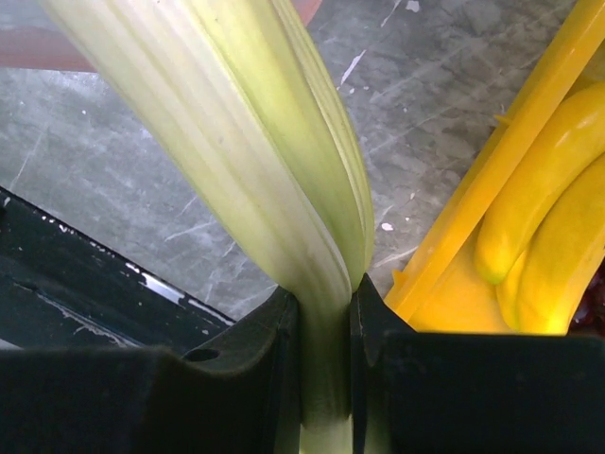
**Question:** What's the 3D distance the point at x=89, y=215 to the point at x=489, y=19?
1) 29.7 cm
2) 45.5 cm
**Answer:** 1) 29.7 cm

**Question:** Can you measure the point at x=421, y=51 to the point at x=397, y=243?
1) 13.0 cm
2) 7.6 cm
3) 22.3 cm
**Answer:** 1) 13.0 cm

**Question:** Compute the depth of the point at x=421, y=62 in camera coordinates.
1) 24.8 cm
2) 38.7 cm
**Answer:** 1) 24.8 cm

**Question:** Using depth, how far is the point at x=421, y=62 from the point at x=580, y=289?
1) 16.6 cm
2) 27.7 cm
3) 9.9 cm
**Answer:** 1) 16.6 cm

**Question:** Estimate depth: the point at x=89, y=215.
1) 49.9 cm
2) 30.8 cm
3) 19.0 cm
**Answer:** 2) 30.8 cm

**Question:** How far is the point at x=397, y=243 from where the picture was taken?
1) 61.8 cm
2) 29.5 cm
**Answer:** 2) 29.5 cm

**Question:** Depth check: which is nearer the camera, the point at x=421, y=51 or the point at x=228, y=32?
1) the point at x=421, y=51
2) the point at x=228, y=32
**Answer:** 2) the point at x=228, y=32

**Question:** Say the depth of the point at x=580, y=289.
1) 21.9 cm
2) 46.4 cm
**Answer:** 1) 21.9 cm

